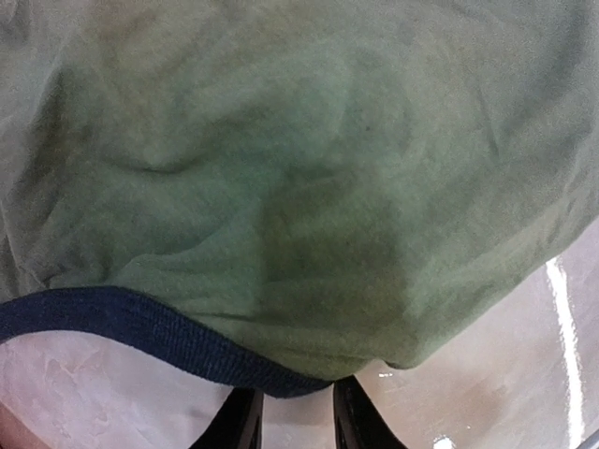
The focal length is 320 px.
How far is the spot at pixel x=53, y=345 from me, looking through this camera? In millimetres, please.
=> The depth is 104 mm.
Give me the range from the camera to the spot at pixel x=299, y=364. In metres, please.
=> That's 0.099 m.
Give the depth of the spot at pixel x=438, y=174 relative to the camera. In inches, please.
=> Its depth is about 3.7 in.
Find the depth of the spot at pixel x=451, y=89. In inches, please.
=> Depth: 3.6 in.
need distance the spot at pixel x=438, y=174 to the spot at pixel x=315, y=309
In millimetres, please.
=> Just about 58 mm.
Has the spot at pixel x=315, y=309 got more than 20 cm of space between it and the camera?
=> no
